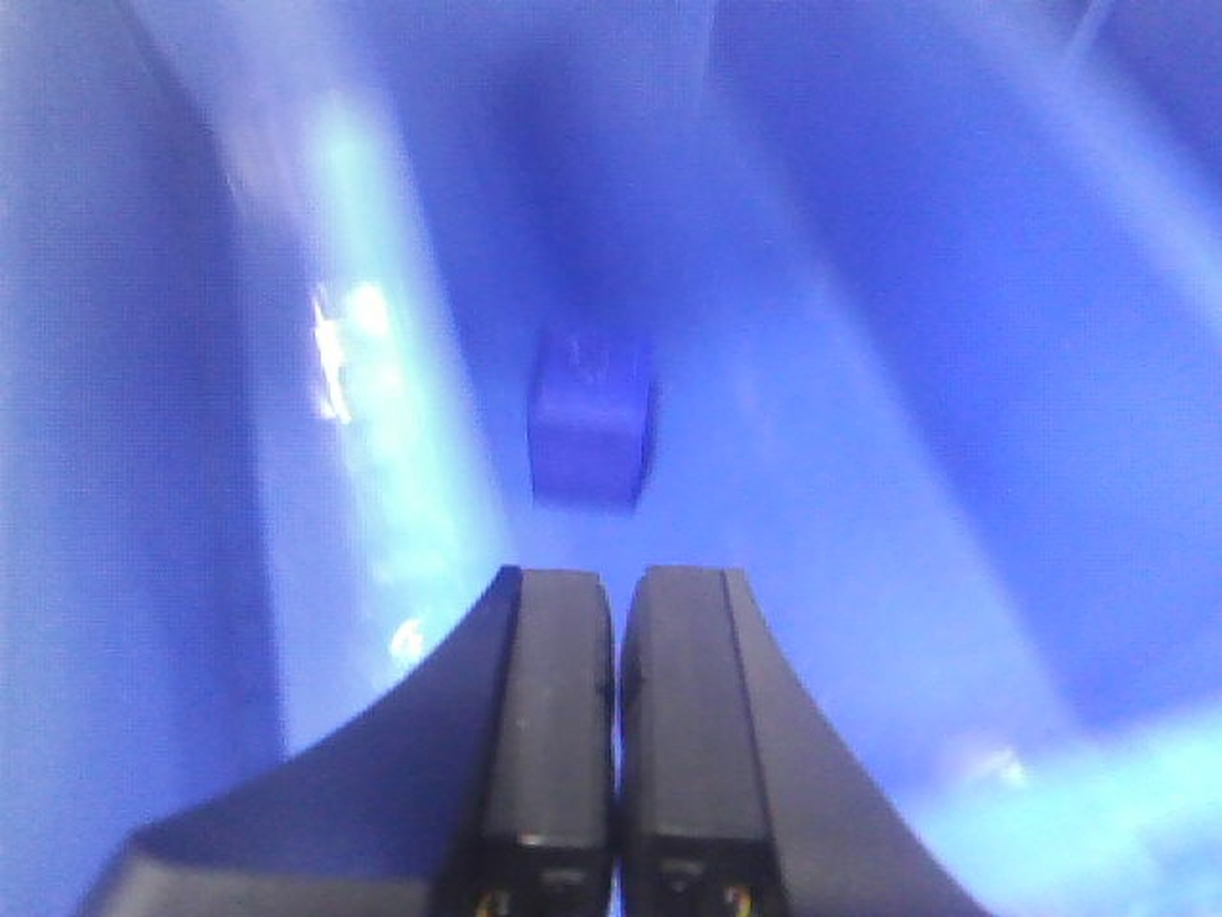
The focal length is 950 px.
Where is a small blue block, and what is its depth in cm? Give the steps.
Location: (592, 400)
Edge pixels: (529, 413), (651, 422)
Size in pixels = √((651 − 529)² + (422 − 413)²) = 122 px
True size ≈ 4.5 cm
Depth = focal length × true size / size in pixels = 950 × 4.5 / 122 = 35.0 cm
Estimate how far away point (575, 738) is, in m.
0.09
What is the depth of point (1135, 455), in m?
0.30
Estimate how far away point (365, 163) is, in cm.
51.4
